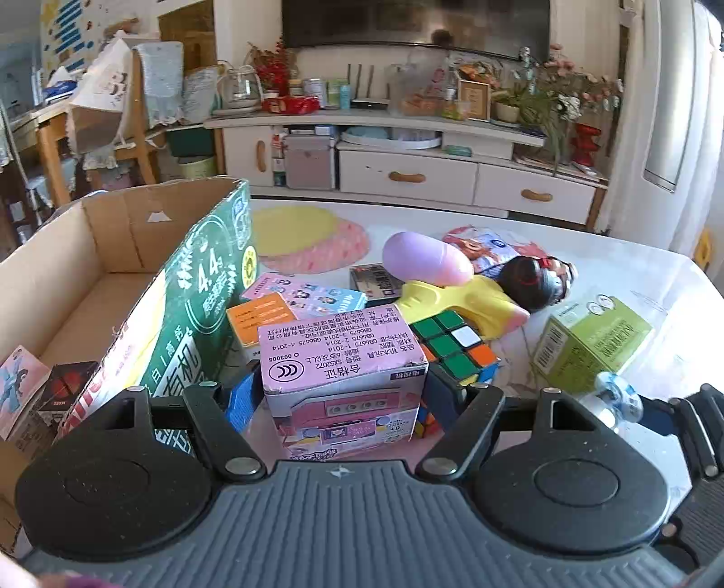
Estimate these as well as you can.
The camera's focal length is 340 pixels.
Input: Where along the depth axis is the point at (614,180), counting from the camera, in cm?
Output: 98.5
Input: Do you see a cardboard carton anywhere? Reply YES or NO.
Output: YES
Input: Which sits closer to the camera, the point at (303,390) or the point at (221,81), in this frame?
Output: point at (303,390)
